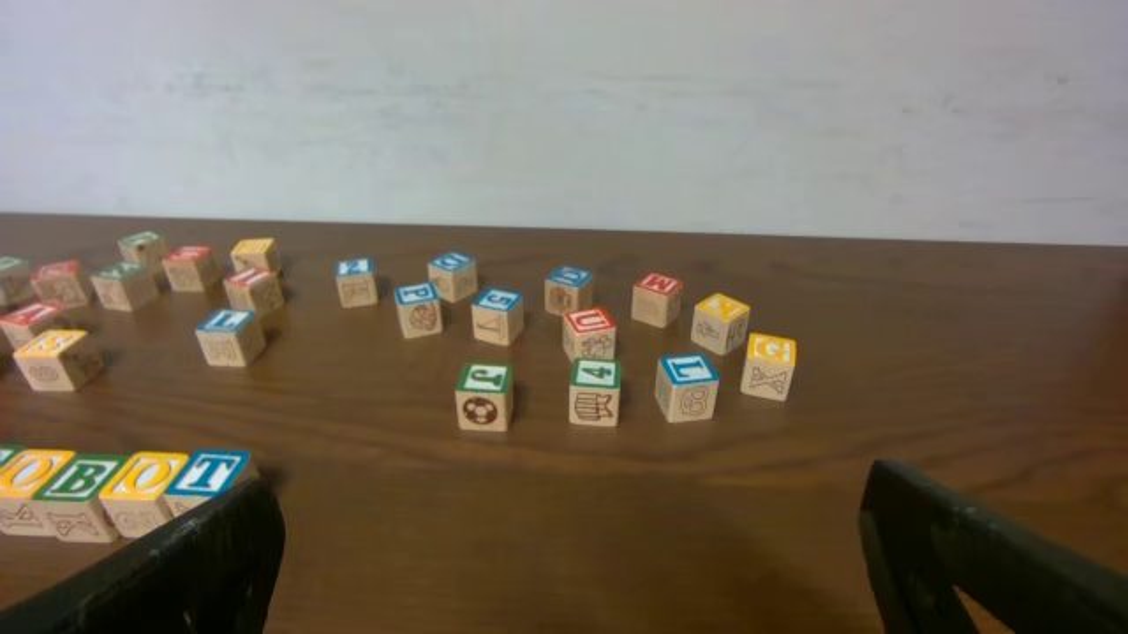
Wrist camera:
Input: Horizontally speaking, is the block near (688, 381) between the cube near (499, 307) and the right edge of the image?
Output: yes
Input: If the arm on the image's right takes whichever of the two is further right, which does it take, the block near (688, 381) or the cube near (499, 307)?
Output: the block
